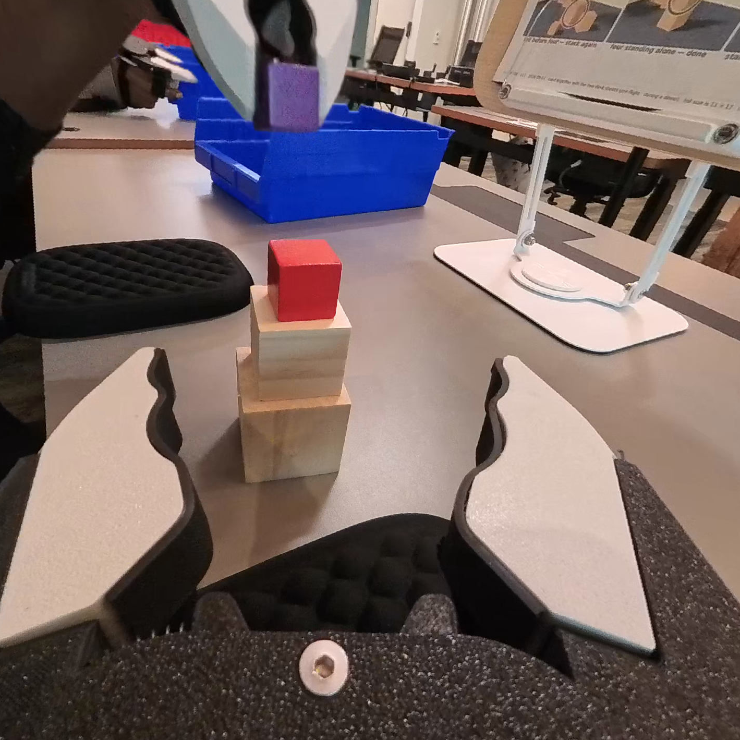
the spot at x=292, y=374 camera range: 17.9 cm
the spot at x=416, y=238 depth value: 53.6 cm
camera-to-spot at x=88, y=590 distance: 5.6 cm
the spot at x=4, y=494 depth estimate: 6.8 cm
